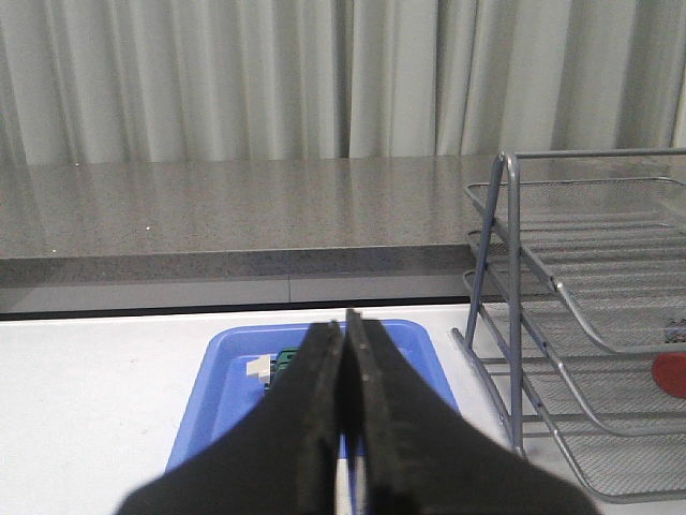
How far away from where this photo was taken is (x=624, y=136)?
4.339 feet

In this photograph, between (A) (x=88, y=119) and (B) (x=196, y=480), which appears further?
(A) (x=88, y=119)

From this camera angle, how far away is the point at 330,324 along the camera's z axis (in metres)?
0.120

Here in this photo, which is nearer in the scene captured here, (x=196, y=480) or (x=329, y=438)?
(x=196, y=480)

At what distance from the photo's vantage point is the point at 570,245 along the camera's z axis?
0.597 m

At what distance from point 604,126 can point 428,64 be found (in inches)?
18.25

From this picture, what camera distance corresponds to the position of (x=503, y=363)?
0.609 metres

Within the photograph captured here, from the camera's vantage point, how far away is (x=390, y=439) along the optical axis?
70 millimetres

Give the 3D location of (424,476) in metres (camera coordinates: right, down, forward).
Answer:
(0.010, 0.029, 0.063)

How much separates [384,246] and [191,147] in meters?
0.733

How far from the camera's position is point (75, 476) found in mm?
471

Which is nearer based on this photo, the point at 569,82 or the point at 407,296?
the point at 407,296

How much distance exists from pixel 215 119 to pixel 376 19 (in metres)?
0.431

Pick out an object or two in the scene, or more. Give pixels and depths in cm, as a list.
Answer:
- rack [579,323]: 37.6 cm
- tray [230,366]: 62.0 cm

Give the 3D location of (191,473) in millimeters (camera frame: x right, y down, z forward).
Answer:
(-19, 29, 65)

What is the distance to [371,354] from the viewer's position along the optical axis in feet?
0.329

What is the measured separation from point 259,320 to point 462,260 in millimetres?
298

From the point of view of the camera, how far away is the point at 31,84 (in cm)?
119.1
